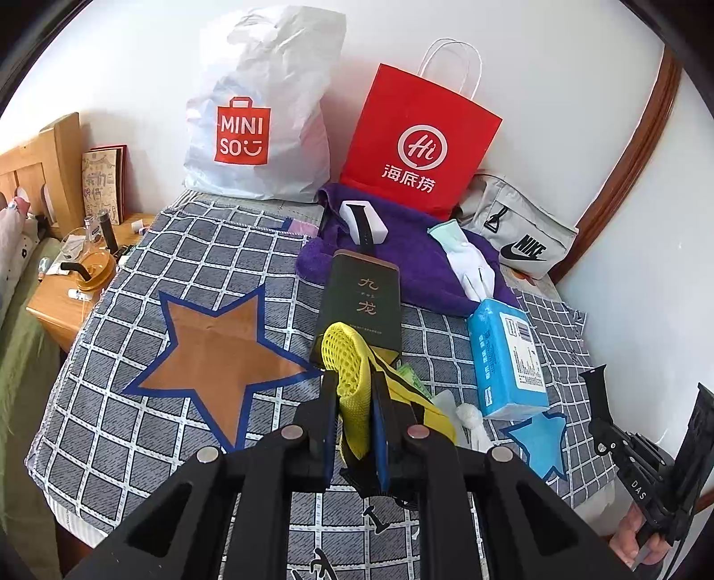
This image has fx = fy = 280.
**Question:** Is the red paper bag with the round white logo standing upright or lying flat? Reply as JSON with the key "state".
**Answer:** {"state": "upright"}

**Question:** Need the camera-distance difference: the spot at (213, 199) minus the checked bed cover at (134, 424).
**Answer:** 21.2 centimeters

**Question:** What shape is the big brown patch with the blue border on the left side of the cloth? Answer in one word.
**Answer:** Star

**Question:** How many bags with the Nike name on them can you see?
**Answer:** Just one

